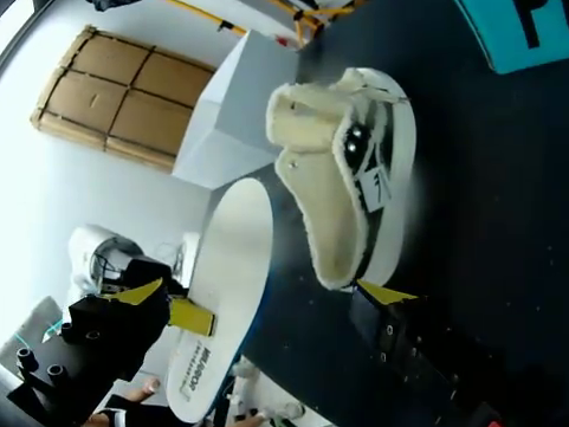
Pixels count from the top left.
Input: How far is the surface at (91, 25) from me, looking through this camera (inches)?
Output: 38.9 in
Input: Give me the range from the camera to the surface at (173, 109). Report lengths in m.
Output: 1.345 m
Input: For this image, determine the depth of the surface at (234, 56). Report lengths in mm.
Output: 525 mm
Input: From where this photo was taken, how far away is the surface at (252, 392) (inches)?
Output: 56.5 in
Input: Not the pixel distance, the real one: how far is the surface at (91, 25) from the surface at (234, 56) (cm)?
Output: 163.4 cm
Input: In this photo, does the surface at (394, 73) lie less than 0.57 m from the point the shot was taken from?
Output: yes
